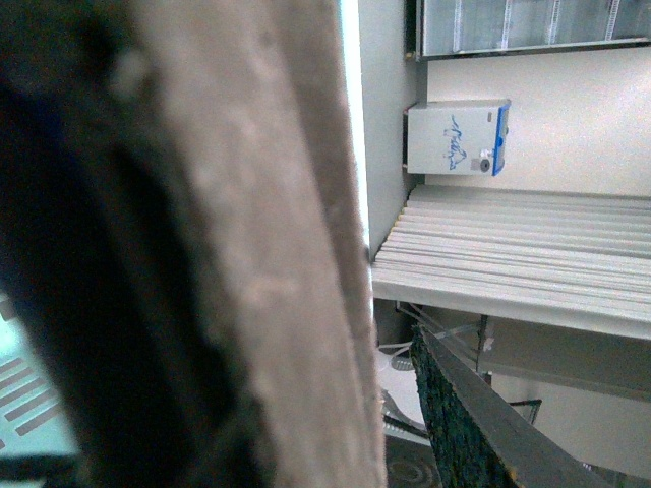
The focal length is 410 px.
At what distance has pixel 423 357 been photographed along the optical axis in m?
0.092

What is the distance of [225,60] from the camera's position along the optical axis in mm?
79

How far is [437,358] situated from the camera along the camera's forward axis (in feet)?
0.277

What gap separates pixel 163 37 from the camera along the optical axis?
0.240ft

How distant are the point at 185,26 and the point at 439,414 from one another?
9.0cm

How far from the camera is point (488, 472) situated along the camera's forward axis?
6.5 cm

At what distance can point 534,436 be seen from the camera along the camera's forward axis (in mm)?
65

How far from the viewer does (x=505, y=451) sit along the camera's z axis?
0.062 m

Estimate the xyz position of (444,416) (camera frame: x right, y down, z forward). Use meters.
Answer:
(0.024, 0.034, 0.081)

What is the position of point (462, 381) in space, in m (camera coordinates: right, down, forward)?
(0.026, 0.025, 0.077)

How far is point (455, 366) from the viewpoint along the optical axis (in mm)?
82

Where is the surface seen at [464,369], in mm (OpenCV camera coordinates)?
(28, 24, 81)

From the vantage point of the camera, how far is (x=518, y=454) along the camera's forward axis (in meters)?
0.062
